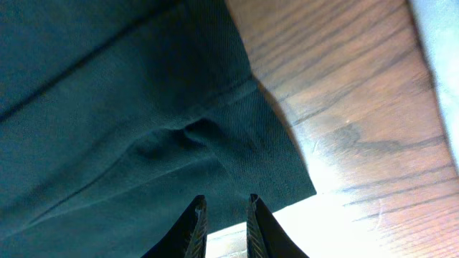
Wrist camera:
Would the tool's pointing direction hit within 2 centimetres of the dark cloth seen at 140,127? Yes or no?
no

